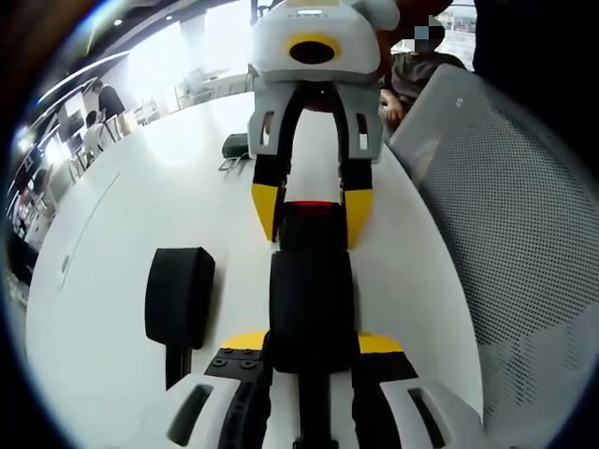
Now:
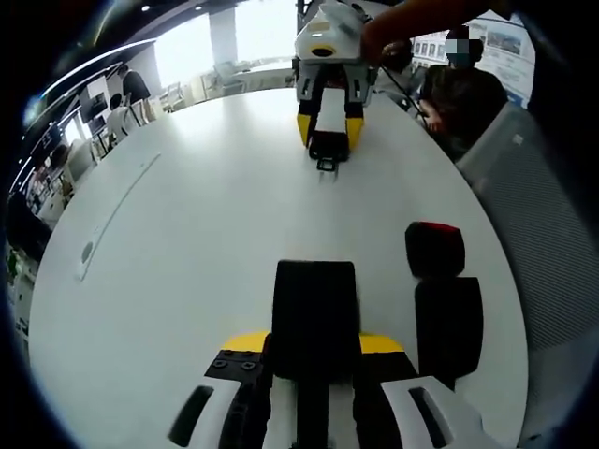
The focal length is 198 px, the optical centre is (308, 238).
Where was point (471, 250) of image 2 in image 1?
[381, 227]
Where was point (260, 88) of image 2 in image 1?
[229, 93]
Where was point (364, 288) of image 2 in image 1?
[235, 270]
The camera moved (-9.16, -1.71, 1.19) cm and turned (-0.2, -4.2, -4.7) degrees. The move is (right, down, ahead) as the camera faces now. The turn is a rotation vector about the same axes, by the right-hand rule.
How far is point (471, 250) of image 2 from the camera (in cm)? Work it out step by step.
Same point in image 1: (381, 227)
Lens distortion: too large to triangulate
Estimated depth ≈ 15.9 cm
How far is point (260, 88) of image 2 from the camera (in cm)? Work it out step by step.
Same point in image 1: (229, 93)
Lens distortion: too large to triangulate
Estimated depth ≈ 163.2 cm
